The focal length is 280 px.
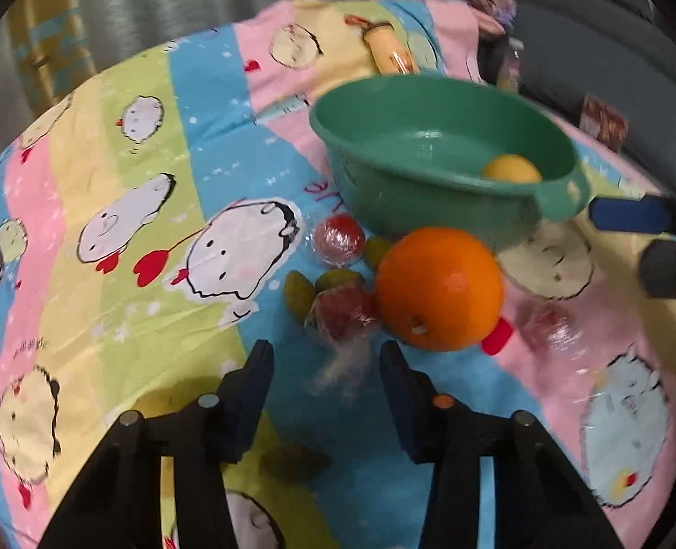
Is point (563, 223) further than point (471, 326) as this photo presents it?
Yes

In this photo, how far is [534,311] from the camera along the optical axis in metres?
0.13

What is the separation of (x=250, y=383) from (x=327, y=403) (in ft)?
0.19

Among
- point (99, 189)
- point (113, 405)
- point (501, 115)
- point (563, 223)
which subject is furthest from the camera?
point (99, 189)

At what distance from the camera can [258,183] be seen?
26.2 centimetres

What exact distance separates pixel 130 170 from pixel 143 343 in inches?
13.11

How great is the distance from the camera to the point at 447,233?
11.8cm

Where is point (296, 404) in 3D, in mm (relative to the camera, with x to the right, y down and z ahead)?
(-21, 67, 133)

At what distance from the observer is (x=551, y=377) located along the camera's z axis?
11.5 cm

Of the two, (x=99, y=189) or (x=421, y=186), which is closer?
(x=421, y=186)

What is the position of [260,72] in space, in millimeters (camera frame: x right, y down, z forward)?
(-121, -325, 351)

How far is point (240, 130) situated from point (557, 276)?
1.451 ft

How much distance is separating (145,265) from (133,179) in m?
0.24

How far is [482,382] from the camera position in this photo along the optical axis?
0.412ft

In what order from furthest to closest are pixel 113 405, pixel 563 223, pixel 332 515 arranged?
pixel 563 223 > pixel 113 405 > pixel 332 515

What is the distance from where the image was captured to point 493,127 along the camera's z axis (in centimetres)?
22.9

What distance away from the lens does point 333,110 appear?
0.669 feet

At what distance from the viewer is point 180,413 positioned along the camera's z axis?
0.224 ft

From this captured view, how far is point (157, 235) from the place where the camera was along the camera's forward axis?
0.770 feet

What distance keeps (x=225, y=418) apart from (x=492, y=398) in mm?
125

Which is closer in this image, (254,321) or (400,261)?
(400,261)

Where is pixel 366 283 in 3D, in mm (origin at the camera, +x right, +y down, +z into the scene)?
(18, 5, 175)

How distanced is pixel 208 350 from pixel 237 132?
353 millimetres
